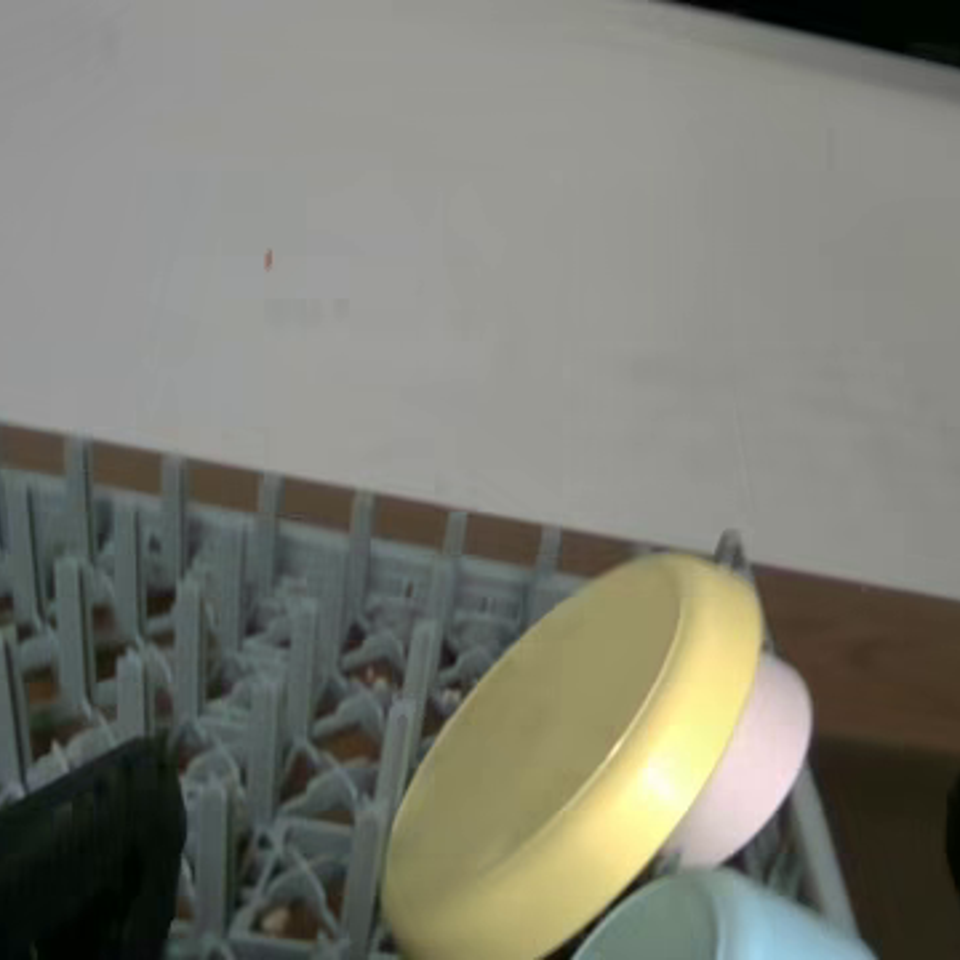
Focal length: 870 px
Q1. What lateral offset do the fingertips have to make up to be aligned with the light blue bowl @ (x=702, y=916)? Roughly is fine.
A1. Right: 4cm

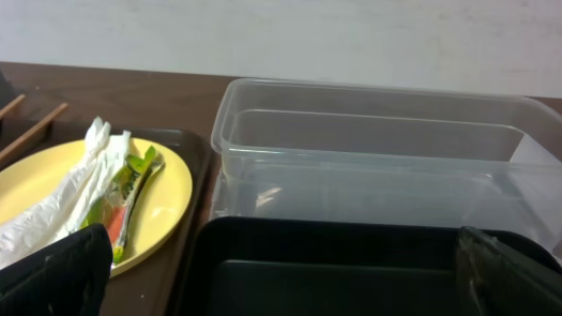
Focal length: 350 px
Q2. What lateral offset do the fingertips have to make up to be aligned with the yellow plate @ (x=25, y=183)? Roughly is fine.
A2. Left: 25cm

